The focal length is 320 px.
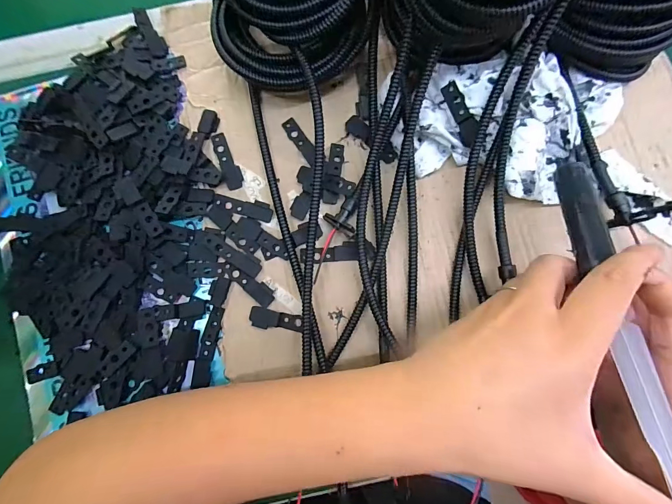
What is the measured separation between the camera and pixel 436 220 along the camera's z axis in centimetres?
27.4

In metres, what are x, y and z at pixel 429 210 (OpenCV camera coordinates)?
(0.079, -0.036, 0.275)

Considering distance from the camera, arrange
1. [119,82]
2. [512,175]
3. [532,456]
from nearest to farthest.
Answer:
[532,456] < [512,175] < [119,82]

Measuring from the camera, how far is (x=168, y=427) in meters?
0.18

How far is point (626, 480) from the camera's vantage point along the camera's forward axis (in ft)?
0.47

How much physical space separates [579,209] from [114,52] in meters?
0.40

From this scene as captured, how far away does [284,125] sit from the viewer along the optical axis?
0.937ft

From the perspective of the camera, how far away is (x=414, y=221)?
0.860 ft

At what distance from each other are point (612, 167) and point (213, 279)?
33.3cm

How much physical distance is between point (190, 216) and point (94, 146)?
3.92 inches

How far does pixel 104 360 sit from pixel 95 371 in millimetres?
12

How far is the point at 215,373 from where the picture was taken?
0.870 feet

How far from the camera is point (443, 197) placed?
27.6 centimetres

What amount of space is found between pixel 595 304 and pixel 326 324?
173 millimetres

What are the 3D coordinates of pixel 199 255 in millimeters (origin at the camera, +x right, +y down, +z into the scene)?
(-113, 3, 271)

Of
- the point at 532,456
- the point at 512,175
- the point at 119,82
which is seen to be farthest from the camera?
the point at 119,82

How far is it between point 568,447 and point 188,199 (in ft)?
0.96

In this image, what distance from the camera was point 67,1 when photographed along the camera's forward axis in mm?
1204

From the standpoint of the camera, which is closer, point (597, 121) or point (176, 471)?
point (176, 471)

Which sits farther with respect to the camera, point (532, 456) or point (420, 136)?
point (420, 136)

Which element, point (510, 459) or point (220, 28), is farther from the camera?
point (220, 28)

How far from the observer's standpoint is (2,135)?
29.3cm

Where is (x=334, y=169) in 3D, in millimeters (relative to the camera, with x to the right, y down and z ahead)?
(-1, -70, 273)
